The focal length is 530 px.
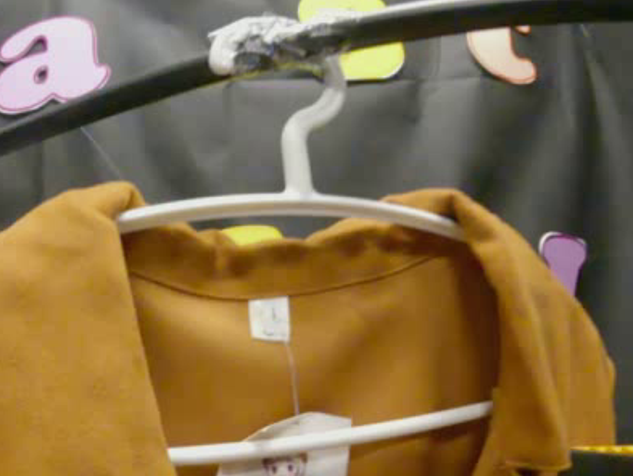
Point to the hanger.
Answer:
[298,202]

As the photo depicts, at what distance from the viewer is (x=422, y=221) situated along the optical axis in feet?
0.66

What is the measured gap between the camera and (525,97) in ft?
2.75

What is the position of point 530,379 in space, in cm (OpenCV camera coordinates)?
(8.5, 5.6, 17.9)

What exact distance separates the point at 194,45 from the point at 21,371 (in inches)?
31.41

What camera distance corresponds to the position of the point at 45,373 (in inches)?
4.69

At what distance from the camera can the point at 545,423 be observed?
0.573 ft

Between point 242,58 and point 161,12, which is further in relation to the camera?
point 161,12

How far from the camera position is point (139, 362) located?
13.4cm

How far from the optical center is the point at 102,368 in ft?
0.41

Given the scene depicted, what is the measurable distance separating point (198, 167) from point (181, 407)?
62.4 centimetres

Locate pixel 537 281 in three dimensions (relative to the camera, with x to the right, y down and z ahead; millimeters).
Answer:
(94, 17, 201)

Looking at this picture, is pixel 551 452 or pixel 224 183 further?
pixel 224 183

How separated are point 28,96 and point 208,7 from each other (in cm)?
36.1

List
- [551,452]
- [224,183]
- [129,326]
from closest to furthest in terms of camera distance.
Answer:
[129,326] → [551,452] → [224,183]

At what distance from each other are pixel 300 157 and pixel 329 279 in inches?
2.14

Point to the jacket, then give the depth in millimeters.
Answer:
(97,459), 113 millimeters

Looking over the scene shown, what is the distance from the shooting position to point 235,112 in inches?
30.30

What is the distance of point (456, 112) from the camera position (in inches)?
31.26
